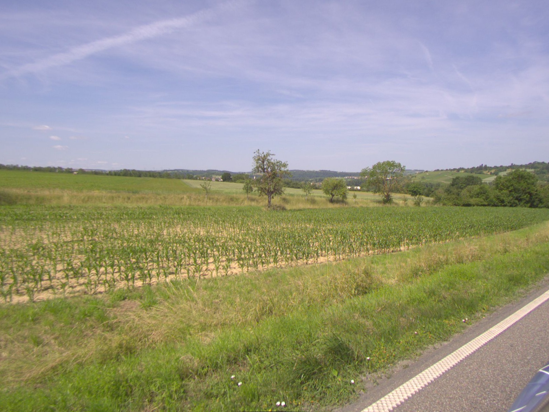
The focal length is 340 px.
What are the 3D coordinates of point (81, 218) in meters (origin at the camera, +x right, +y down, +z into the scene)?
(-10.72, 0.69, 18.99)

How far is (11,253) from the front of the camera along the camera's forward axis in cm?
982

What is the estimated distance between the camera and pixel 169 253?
11.4 metres

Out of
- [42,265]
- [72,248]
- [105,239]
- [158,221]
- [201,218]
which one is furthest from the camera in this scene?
[201,218]

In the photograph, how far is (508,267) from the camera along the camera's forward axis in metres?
8.11

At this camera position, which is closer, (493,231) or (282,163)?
(493,231)

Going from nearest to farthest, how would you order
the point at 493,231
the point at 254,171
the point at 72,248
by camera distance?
the point at 72,248 < the point at 493,231 < the point at 254,171

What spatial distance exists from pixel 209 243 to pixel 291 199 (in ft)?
169

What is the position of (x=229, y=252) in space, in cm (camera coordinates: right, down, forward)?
(-140, 140, 1076)

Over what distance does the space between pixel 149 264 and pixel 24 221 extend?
40.3 feet

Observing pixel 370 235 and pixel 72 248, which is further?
pixel 370 235

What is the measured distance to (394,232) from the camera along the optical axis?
62.0 ft

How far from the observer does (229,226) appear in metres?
18.2

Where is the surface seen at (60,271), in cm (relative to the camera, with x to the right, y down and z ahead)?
(-530, 155, 848)

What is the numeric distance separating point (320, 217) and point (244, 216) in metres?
6.32

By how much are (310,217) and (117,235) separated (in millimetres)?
16296

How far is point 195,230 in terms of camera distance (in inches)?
706

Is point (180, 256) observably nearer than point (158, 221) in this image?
Yes

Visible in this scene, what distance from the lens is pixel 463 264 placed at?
8.50m

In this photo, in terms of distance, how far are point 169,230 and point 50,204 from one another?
15.6m

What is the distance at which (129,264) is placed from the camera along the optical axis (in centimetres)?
963

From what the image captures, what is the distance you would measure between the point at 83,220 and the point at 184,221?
5210 mm

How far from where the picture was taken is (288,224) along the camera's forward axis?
72.6 feet
